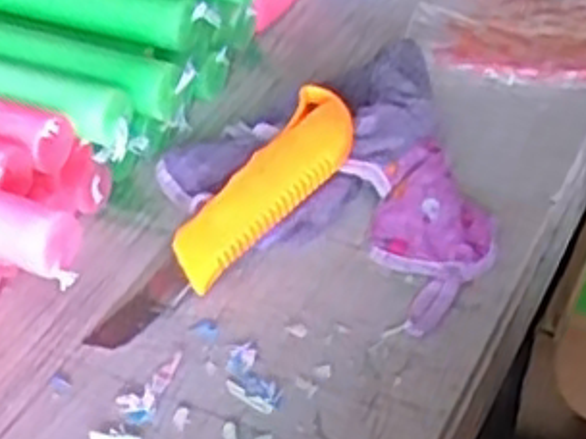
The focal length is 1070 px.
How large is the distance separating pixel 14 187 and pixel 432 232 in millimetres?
198

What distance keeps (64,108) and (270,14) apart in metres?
0.23

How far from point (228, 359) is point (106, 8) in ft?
0.73

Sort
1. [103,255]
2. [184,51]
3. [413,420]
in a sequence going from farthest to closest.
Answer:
[184,51] > [103,255] > [413,420]

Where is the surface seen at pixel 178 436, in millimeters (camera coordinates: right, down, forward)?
(-48, 91, 446)

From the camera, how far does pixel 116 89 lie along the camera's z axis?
516mm

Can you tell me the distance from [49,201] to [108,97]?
61mm

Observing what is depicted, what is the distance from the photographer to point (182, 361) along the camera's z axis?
47.6cm

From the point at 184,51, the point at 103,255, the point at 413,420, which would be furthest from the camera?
the point at 184,51

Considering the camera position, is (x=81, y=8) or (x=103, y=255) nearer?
(x=103, y=255)

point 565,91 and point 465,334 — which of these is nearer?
point 465,334

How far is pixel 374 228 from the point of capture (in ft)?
1.74

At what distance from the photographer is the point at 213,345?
0.48 m

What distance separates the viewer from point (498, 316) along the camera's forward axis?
1.634 ft

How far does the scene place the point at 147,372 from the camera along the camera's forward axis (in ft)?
1.55

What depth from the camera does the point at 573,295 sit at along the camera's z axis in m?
0.59

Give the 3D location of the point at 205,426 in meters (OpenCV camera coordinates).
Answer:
(-0.037, 0.088, 0.449)

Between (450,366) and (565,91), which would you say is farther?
(565,91)

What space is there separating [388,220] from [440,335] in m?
0.07

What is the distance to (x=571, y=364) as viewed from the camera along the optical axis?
0.58 meters

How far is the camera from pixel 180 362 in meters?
0.47

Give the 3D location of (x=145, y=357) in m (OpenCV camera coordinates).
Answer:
(-0.066, 0.062, 0.478)

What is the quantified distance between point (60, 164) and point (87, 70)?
0.167 feet
